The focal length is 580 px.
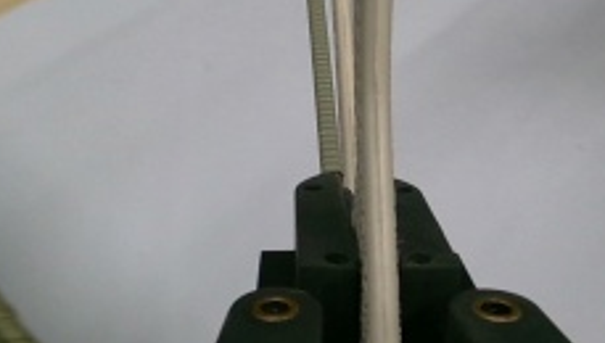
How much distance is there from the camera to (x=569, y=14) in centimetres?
49.6

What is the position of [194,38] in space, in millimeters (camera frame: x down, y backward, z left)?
(-99, -442, 81)

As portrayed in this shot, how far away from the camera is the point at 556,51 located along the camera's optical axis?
0.47 m

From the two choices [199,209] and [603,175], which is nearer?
[199,209]

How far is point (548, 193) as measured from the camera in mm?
386

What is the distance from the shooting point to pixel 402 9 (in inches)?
18.85

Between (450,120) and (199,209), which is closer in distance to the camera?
(199,209)

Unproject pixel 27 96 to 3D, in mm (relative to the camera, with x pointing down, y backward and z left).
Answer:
(-50, -398, 186)

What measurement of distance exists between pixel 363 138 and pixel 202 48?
14.70 inches

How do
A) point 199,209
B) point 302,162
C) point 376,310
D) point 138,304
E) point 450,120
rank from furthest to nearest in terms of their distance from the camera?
point 450,120, point 302,162, point 199,209, point 138,304, point 376,310

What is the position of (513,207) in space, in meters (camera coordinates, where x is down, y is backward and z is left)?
(0.024, -0.377, -0.141)

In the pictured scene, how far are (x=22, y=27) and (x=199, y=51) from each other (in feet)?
0.42

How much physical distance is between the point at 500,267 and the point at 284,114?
0.18 m

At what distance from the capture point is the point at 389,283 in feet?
0.26

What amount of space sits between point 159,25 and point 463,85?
0.765 ft

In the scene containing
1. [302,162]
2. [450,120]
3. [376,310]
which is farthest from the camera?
[450,120]

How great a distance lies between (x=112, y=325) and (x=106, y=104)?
0.526ft

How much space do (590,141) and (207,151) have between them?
275mm

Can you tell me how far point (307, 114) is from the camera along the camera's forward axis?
0.41m

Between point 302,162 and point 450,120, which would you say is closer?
point 302,162

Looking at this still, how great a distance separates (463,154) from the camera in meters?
0.40

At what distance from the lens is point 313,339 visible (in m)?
0.07

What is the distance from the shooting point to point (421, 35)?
463 mm
